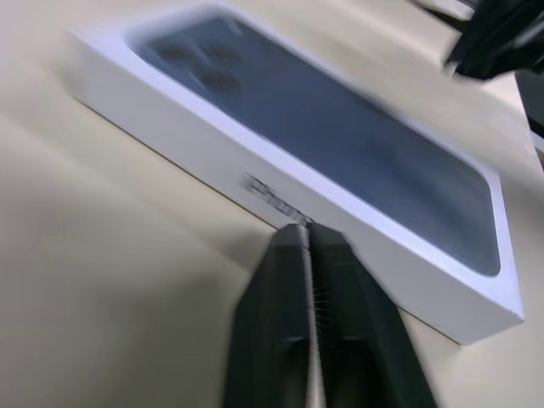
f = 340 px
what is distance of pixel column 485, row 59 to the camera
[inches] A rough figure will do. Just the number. 5
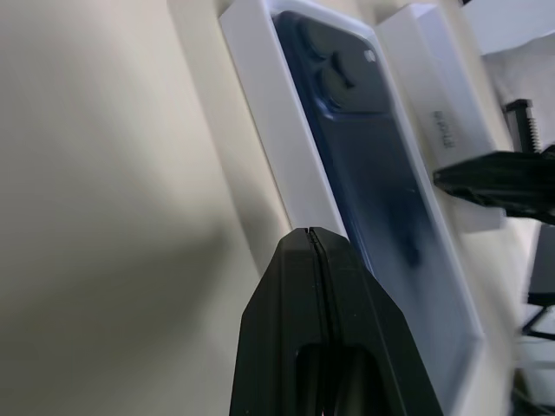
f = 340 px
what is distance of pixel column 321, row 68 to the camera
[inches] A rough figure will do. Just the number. 5
